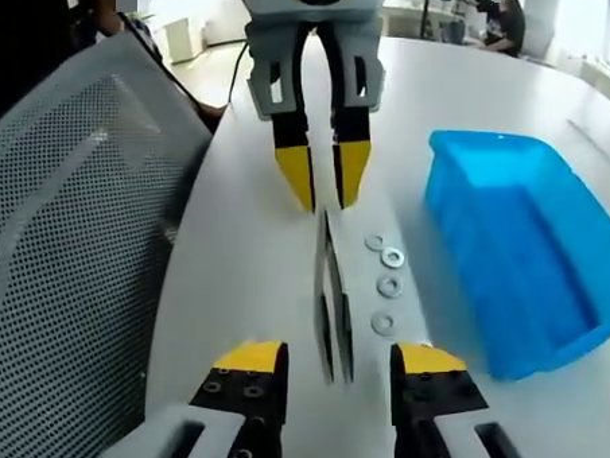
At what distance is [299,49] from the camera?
5.94 inches

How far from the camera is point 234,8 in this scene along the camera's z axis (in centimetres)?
314.2

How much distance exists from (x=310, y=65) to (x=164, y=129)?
0.316 meters

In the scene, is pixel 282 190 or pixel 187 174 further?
pixel 187 174

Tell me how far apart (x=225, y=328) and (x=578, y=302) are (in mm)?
234

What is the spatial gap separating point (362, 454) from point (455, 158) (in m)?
0.171

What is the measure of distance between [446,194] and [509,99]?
1.193ft

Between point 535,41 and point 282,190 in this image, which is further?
point 535,41

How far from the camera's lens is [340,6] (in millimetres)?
111

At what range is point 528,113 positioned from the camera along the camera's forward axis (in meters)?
0.315

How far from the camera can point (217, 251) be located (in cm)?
18.8

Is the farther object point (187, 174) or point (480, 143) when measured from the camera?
point (187, 174)

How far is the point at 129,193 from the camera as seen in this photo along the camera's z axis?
198 millimetres

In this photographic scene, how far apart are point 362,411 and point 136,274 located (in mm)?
180

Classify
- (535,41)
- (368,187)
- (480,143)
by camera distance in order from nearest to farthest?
(480,143) < (368,187) < (535,41)

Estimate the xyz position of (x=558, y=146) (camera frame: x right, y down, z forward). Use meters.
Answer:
(0.334, -0.109, 0.256)

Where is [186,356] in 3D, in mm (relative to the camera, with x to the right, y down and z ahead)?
(-68, 71, 140)

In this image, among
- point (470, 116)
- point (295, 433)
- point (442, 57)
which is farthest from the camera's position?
point (442, 57)

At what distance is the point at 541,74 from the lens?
19.93 inches

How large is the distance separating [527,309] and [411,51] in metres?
0.626

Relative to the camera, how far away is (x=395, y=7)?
153.7 cm

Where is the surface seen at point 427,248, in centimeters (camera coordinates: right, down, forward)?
(8.1, 1.4, 17.6)

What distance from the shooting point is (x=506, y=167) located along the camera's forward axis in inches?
7.43
